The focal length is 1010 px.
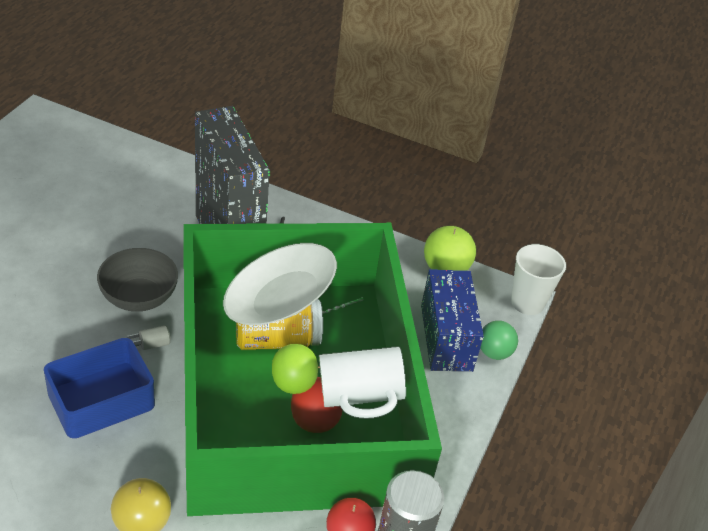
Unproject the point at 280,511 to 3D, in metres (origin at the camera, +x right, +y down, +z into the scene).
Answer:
(-0.091, 0.304, 1.243)

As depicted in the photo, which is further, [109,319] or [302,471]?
[109,319]

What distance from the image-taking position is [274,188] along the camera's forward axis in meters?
1.688

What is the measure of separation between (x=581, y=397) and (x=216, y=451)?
1667 mm

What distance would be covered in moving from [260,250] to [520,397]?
133.7 centimetres

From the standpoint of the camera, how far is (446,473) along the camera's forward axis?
131.1 centimetres

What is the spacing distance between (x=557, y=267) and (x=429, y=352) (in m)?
0.241

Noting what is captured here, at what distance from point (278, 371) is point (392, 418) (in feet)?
0.636

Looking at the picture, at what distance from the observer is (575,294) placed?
2.915 meters

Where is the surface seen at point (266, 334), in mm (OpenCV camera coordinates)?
(-120, 95, 1382)

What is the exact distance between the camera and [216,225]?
1.430m

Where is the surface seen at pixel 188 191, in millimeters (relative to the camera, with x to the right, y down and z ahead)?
(-273, -122, 1660)

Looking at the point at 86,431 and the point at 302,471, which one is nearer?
the point at 302,471

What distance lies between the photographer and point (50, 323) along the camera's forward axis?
142.4cm

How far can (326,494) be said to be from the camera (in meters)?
1.229

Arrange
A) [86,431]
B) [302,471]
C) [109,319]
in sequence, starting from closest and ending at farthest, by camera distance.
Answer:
[302,471]
[86,431]
[109,319]

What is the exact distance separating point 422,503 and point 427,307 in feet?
1.312

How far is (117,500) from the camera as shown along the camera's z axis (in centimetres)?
116.8

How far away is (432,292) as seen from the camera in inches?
56.66

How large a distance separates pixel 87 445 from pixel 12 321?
0.248m

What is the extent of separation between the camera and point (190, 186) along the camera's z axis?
166.9cm

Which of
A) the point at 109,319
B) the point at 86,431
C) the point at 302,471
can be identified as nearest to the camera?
the point at 302,471
